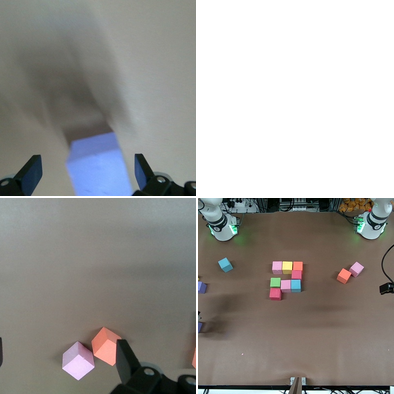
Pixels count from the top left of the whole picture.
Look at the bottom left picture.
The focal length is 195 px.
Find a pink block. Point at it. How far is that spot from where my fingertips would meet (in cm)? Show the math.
Where the fingertips would meet: pixel (59, 349), depth ≈ 16.4 cm
Pink block: pixel (79, 361), depth ≈ 50.5 cm
Forward = object depth - fingertip depth = 50.5 - 16.4 = 34.1 cm
Right of the fingertips ≈ 3.0 cm
Down from the fingertips ≈ 16.0 cm
Distance = √(forward² + right² + down²) = √(34.1² + 3.0² + 16.0²) = 37.8 cm
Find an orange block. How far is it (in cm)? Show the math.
Position in the image: (106, 345)
Edge pixels: (99, 359), (114, 332)
Size in the image = √((114 - 99)² + (359 - 332)²) = 31 px
Actual size ≈ 8.2 cm
Depth = focal length · actual size / size in the image = 195 · 8.2 / 31 = 51.6 cm
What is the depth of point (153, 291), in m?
0.514
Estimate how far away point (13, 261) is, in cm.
49.2
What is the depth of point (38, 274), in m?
0.501
